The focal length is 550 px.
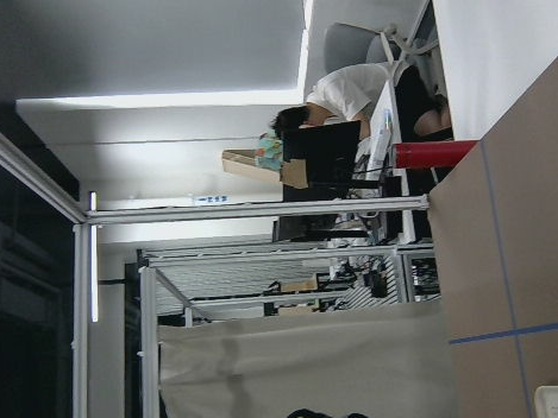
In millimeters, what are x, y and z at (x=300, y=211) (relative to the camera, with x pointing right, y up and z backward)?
(57, -8, -1461)

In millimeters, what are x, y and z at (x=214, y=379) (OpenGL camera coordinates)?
(-224, -596, -1913)

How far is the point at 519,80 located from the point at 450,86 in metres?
0.416

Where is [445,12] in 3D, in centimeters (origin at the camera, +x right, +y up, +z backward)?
(47.8, 56.5, -157.6)

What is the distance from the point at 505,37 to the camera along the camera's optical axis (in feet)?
3.983

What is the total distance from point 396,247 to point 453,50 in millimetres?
816

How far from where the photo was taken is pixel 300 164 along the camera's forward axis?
7.605 ft

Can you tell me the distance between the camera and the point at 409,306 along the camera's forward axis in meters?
1.984

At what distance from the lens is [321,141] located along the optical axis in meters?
2.266

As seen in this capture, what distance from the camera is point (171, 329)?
6.460ft

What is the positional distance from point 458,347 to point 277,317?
0.809 metres

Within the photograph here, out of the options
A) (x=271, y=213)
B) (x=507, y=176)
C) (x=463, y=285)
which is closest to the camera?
(x=507, y=176)

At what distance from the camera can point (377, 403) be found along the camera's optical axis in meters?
1.888

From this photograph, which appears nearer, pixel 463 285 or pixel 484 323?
pixel 484 323

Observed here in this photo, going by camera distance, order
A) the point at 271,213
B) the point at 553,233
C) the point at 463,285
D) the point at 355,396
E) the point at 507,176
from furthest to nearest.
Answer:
the point at 355,396 → the point at 271,213 → the point at 463,285 → the point at 507,176 → the point at 553,233

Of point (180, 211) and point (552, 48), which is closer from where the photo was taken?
point (552, 48)

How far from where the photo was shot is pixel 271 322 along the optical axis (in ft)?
6.486

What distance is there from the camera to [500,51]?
4.076 ft

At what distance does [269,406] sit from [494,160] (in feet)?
4.029

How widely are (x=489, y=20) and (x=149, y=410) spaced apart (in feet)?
5.172

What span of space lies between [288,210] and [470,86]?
1.892ft

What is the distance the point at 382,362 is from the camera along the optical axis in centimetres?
192.4

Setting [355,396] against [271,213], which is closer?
[271,213]
